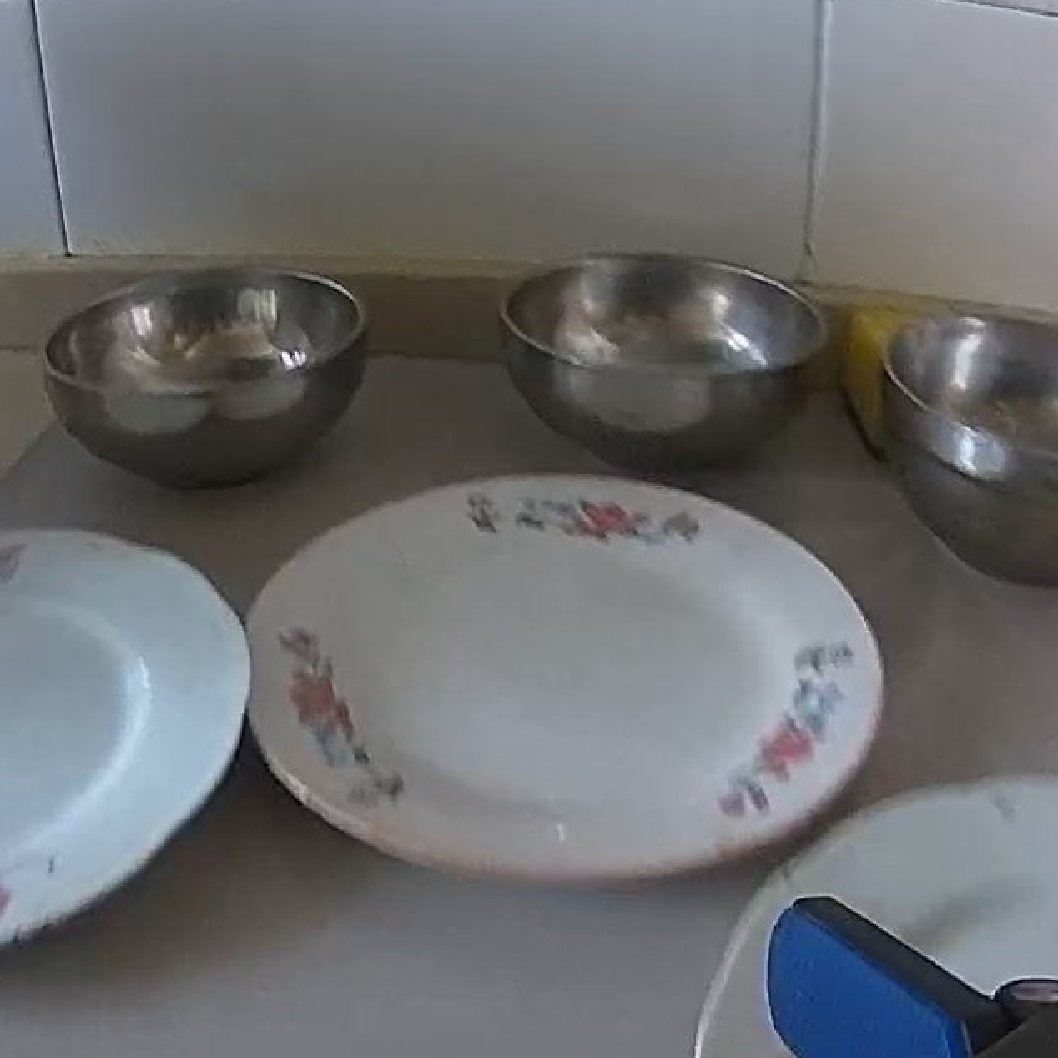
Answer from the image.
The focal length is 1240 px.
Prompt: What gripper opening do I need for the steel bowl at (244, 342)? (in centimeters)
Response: approximately 10.4 centimeters

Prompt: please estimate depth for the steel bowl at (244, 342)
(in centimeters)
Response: approximately 44.3 centimeters

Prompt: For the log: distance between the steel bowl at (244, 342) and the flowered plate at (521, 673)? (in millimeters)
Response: approximately 183 millimeters

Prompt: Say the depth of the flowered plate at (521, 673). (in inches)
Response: approximately 12.9 inches

